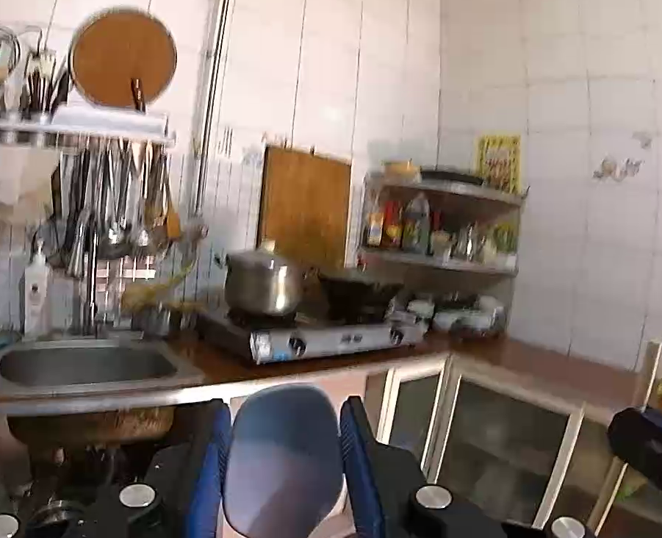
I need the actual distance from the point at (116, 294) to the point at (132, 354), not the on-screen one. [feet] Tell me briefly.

It's about 0.9 feet.

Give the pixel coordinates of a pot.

(270, 281)

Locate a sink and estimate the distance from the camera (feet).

(84, 364), 3.3 feet

